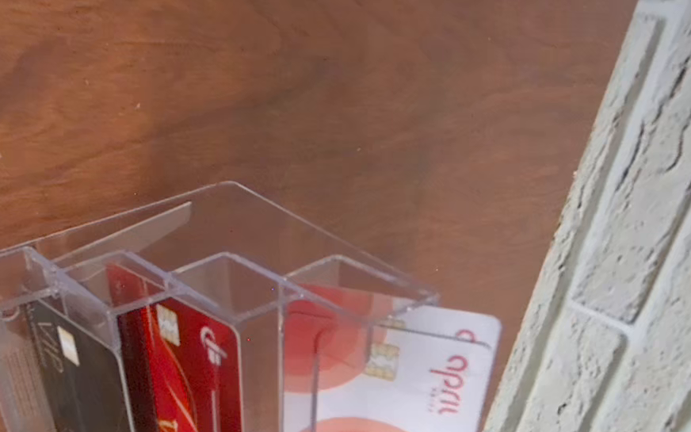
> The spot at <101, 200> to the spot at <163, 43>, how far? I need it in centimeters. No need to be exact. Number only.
5
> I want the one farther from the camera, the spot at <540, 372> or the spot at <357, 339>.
spot at <540, 372>
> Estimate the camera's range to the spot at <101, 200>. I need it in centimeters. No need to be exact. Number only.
17
